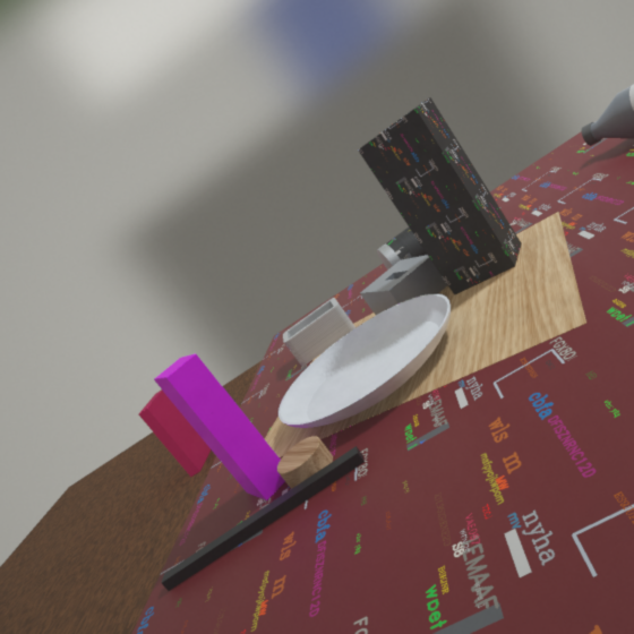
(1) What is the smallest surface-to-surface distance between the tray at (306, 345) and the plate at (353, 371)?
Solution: 10.0 cm.
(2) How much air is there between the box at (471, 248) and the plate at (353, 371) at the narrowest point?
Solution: 3.7 cm.
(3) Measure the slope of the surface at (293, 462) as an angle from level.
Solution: 1 degree.
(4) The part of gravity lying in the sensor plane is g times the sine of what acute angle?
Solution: 79 degrees.
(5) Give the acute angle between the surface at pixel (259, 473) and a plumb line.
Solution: 0 degrees.
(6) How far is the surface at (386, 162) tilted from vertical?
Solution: 0 degrees.
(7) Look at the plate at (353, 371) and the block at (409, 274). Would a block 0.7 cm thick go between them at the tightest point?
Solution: Yes.
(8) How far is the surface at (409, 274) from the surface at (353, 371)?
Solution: 15.5 cm.
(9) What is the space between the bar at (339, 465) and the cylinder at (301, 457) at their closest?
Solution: 0.6 cm.
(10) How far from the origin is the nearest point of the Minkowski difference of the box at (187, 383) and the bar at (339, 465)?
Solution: 3.0 cm.
